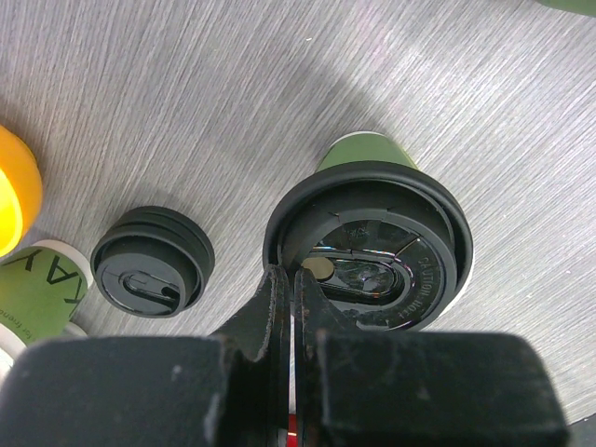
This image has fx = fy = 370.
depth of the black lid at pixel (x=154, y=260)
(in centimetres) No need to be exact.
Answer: 26 centimetres or so.
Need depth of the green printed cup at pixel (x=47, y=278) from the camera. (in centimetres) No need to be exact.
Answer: 28 centimetres, roughly.
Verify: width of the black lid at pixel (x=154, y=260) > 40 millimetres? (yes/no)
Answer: yes
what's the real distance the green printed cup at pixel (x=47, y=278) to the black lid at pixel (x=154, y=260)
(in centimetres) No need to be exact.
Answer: It's about 10 centimetres.
